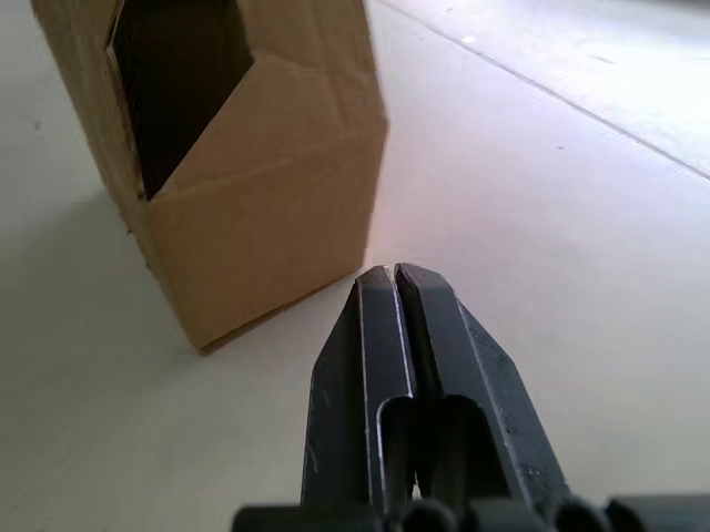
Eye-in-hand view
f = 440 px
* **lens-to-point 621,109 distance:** 219 mm
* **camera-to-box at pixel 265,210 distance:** 114 mm
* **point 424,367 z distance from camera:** 65 mm
